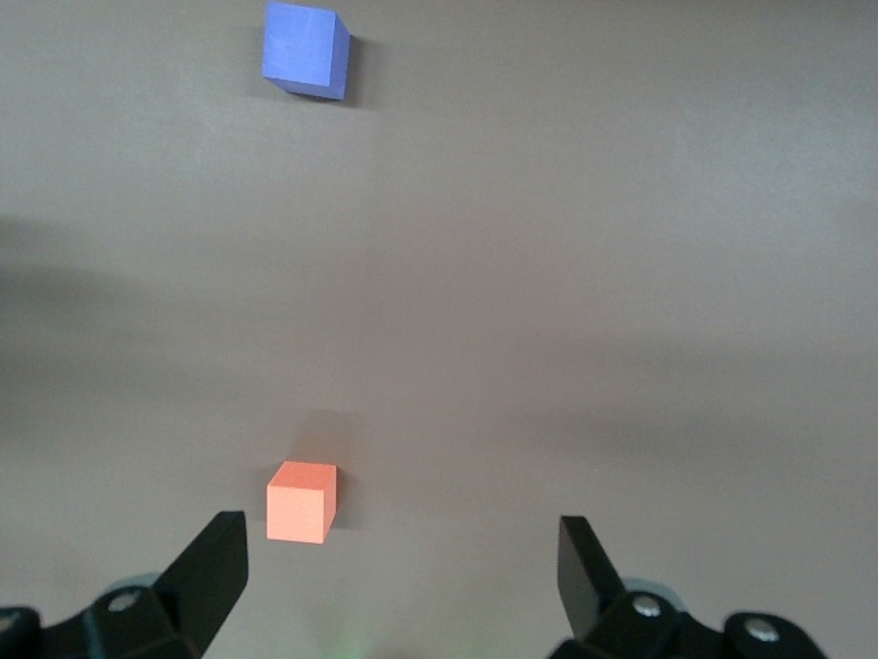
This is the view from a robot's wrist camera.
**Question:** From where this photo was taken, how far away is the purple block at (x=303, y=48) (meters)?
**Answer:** 0.449 m

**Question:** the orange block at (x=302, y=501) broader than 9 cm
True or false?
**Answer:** False

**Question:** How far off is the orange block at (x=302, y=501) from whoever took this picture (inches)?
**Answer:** 21.6 in

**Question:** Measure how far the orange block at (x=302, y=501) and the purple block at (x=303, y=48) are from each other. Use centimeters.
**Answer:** 43.0 cm

